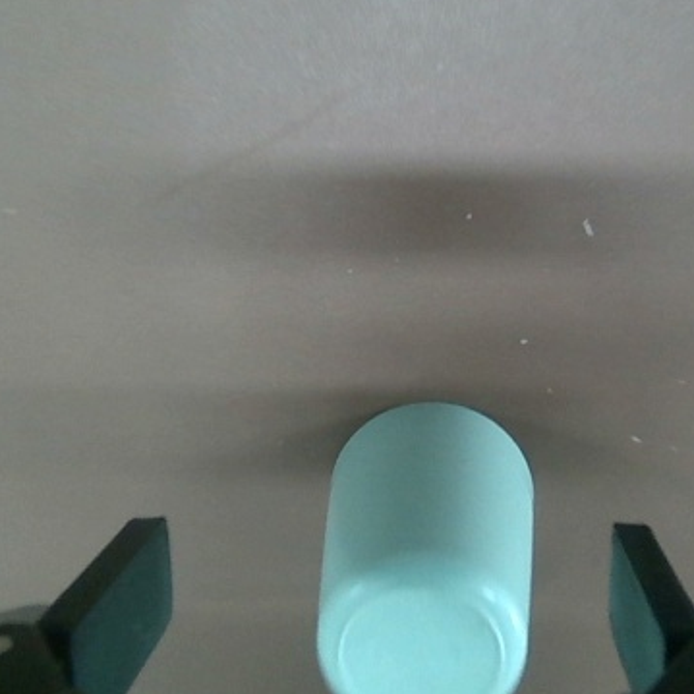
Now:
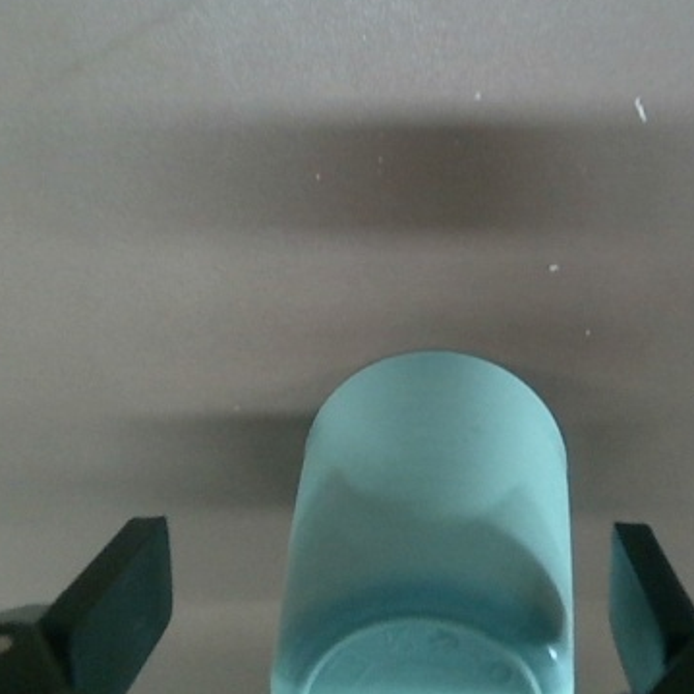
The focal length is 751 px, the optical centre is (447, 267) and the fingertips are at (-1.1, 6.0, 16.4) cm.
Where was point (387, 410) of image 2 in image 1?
[398, 448]
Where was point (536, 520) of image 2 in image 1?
[506, 530]
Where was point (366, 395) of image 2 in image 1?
[381, 435]
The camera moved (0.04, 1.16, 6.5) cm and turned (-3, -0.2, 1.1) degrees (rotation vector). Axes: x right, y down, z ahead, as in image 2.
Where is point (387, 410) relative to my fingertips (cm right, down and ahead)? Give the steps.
Same point in image 1: (398, 448)
Lens distortion: small
Corrected for the turn = (398, 448) rotated by (3, 0.2, -1.1) degrees = (404, 408)
Shift in x = 404 − 387 = 17 px
Pixels from centre = 404 − 447 = -43 px
Depth = (focal length × move right − pixels from centre × move ahead) / shift = (751 × 0.04 − (-43) × 6.5) / 17 = (30.04 − (-279.5)) / 17 = 309.54 / 17 = 18.2 cm
Right of the camera = (x − centre x) × depth / focal length = (387 − 447) × 18.2 / 751 = -1.5 cm
Down from the camera = (y − centre y) × depth / focal length = (410 − 267) × 18.2 / 751 = 3.5 cm
Offset = (right, down, depth) − fingertips = (-1.5, 3.5, 18.2) − (-1.1, 6.0, 16.4) = (-0.4, -2.5, 1.8) cm
Between the fingers? no
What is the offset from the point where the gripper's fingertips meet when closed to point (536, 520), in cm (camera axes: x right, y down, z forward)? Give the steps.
Same point in image 1: (506, 530)
Lens distortion: small
Corrected for the turn = (506, 530) rotated by (3, 0.2, -1.1) degrees = (512, 486)
Shift in y = 486 − 520 = -34 px
Pixels from centre = 486 − 267 = 219 px
Depth = (focal length × move down − pixels from centre × move ahead) / shift = (751 × 1.16 − 219 × 6.5) / (-34) = (871.16 − 1423.5) / (-34) = -552.34 / (-34) = 16.2 cm
Right of the camera = (x − centre x) × depth / focal length = (536 − 447) × 16.2 / 751 = 1.9 cm
Down from the camera = (y − centre y) × depth / focal length = (520 − 267) × 16.2 / 751 = 5.5 cm
Offset = (right, down, depth) − fingertips = (1.9, 5.5, 16.2) − (-1.1, 6.0, 16.4) = (3.0, -0.5, -0.2) cm
Between the fingers? maybe
